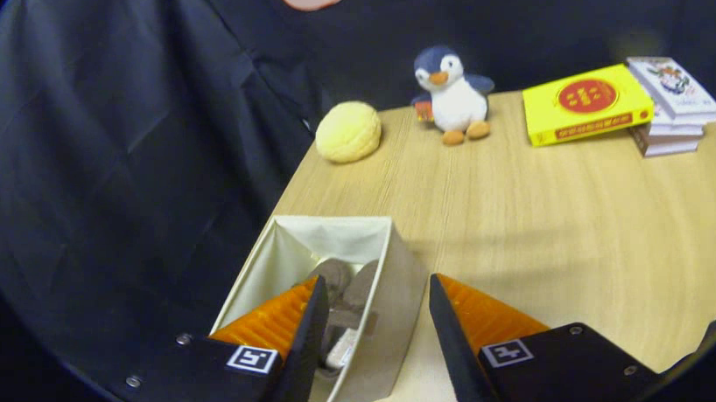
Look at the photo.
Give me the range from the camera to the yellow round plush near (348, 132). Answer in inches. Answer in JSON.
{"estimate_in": 25.2}
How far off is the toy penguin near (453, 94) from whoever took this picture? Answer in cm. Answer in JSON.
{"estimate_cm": 55.0}
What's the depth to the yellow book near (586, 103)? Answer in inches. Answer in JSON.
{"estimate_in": 16.9}
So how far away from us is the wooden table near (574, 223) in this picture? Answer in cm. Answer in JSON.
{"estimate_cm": 35.7}
